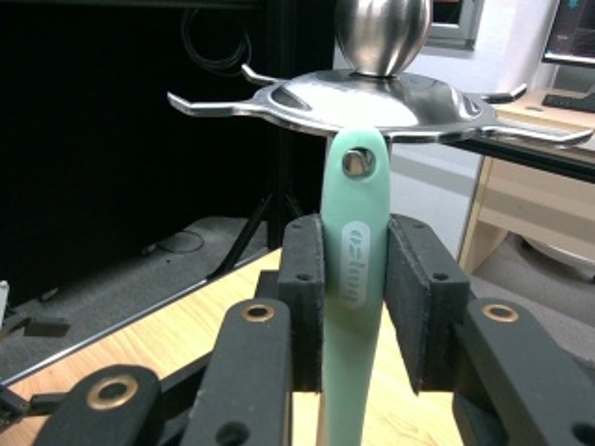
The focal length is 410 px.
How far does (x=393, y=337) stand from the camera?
576mm

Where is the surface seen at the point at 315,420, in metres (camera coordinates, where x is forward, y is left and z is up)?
(0.461, -0.021, -0.227)

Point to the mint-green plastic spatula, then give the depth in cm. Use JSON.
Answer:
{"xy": [354, 270], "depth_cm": 10.4}

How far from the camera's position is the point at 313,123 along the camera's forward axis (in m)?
0.10

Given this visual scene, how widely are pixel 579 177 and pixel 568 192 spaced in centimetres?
38.1

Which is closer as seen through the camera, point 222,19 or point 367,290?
point 367,290

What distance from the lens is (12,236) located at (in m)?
1.36

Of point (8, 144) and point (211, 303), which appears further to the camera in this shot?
point (8, 144)

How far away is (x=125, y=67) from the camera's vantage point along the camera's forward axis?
1.40 meters

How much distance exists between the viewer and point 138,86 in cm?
146.3

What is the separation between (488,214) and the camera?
1.45 meters

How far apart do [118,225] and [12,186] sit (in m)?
0.40

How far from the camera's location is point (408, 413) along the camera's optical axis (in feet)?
1.54

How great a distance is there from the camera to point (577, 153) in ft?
3.74

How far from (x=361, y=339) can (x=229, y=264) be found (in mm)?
1595

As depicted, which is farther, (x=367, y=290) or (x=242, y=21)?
(x=242, y=21)

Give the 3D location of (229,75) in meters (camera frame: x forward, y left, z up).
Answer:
(1.612, 0.265, 0.585)

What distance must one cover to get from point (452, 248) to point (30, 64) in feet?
5.05
